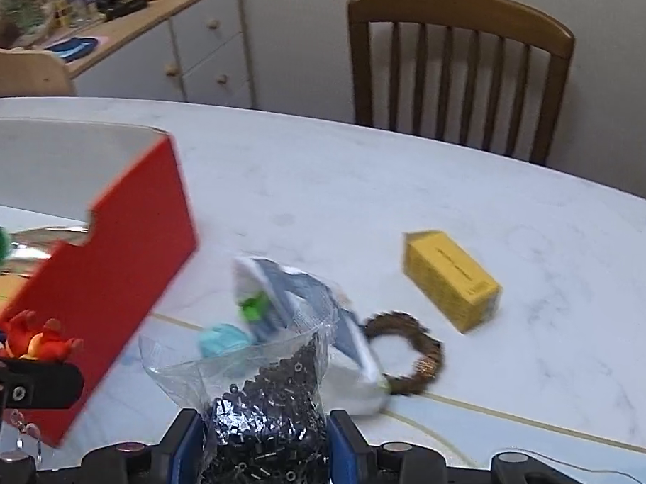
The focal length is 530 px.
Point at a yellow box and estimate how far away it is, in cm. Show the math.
Position in the image: (443, 272)
Endpoints: (427, 296), (469, 255)
Span in the image = √((469 − 427)² + (296 − 255)²) = 59 px
Real span ≈ 4.1 cm
Distance from the camera = focal length × real span / span in the image = 530 × 4.1 / 59 = 36.8 cm
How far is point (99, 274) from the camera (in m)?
0.326
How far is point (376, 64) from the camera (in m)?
1.026
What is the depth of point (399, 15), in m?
0.900
